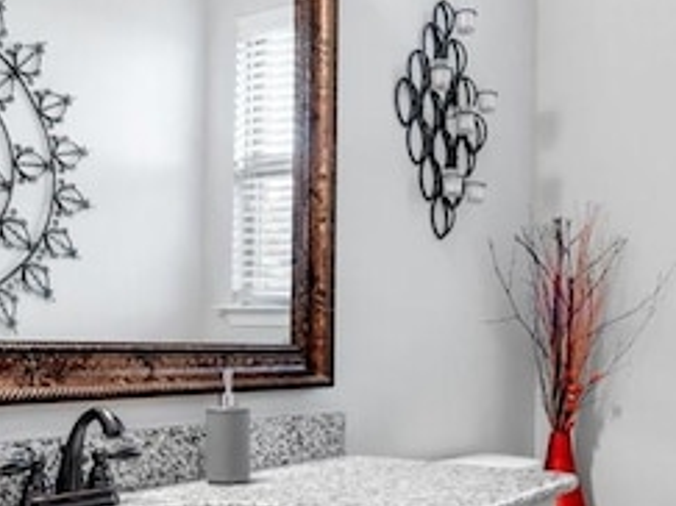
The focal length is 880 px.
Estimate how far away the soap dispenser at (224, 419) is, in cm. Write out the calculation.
Endpoints: (227, 366), (227, 485)
Physical size ~ 20.9 cm
Size in pixels = 485 - 366 = 119 px
Depth = focal length * physical size / size in pixels = 880 * 20.9 / 119 = 154.6 cm
